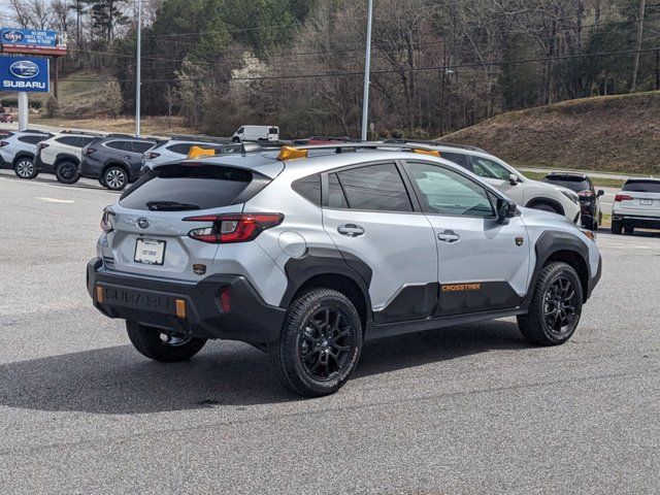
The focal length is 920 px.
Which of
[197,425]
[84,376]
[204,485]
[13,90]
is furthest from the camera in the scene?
[13,90]

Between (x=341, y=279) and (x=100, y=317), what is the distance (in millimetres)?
3573

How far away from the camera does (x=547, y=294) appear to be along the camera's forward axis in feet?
26.1

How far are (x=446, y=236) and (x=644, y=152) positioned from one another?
53.0 meters

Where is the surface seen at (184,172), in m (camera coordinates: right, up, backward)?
(-1.04, 0.53, -6.59)

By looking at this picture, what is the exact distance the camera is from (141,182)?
22.6 ft

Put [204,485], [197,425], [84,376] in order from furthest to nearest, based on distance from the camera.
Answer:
[84,376], [197,425], [204,485]

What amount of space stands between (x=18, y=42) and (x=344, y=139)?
57131mm

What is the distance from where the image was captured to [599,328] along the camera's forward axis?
8.98 metres

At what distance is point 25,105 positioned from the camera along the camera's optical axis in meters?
55.1

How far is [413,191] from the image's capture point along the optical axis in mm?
7074

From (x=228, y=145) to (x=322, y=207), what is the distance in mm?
1355

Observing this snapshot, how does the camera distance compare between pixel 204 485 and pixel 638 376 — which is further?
pixel 638 376

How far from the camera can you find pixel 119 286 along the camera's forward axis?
20.9 ft

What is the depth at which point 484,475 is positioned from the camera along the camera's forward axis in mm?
4844

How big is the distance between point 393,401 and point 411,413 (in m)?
0.30

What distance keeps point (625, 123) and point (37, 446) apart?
59.7 meters

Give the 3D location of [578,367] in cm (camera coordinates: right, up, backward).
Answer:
(198, -96, -734)

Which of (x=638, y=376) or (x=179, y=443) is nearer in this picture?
(x=179, y=443)

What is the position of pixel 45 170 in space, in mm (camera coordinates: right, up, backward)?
(-9825, 2657, -31859)

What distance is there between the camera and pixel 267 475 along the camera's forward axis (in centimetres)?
477

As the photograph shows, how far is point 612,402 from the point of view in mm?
6301
